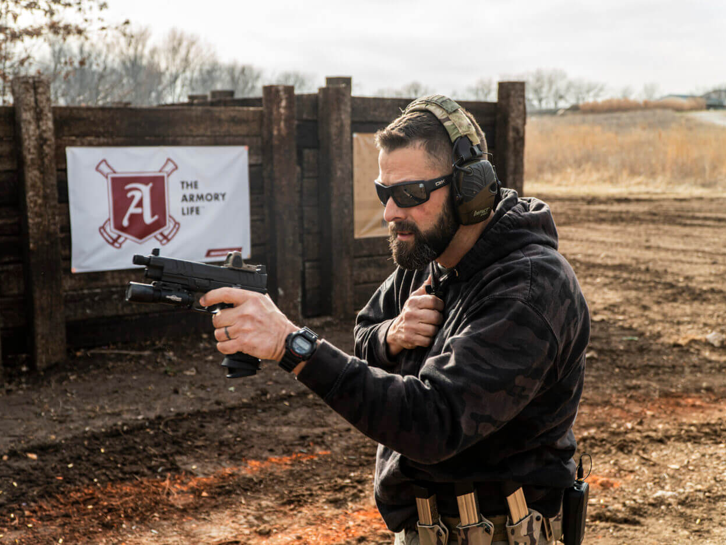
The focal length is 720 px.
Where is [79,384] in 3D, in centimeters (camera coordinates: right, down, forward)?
(-252, 99, 634)

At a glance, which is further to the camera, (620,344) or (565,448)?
(620,344)

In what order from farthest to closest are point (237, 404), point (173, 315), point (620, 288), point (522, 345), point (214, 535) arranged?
point (620, 288) → point (173, 315) → point (237, 404) → point (214, 535) → point (522, 345)

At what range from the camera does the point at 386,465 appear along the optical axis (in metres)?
2.39

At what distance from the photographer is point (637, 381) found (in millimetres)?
6974

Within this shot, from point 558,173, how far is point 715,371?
28514 mm

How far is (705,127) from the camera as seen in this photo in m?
48.7

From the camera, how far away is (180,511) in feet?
14.1

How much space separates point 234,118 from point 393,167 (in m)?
5.64

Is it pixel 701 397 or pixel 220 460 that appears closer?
pixel 220 460

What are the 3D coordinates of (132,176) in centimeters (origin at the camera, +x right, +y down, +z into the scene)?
(-226, -94, 700)

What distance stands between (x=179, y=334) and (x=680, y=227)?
45.6 feet

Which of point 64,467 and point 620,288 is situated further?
point 620,288

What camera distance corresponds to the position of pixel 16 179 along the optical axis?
21.1 feet

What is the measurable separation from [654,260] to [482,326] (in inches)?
482

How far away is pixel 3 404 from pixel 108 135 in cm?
265

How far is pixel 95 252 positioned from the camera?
22.5ft

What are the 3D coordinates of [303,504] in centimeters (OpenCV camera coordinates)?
(-37, 144, 445)

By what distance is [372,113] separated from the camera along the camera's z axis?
8.58m

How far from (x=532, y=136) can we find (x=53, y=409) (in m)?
40.3

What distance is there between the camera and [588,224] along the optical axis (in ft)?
59.7

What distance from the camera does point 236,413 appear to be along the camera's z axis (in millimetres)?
5912

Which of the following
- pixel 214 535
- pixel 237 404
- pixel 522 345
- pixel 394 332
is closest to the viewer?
pixel 522 345
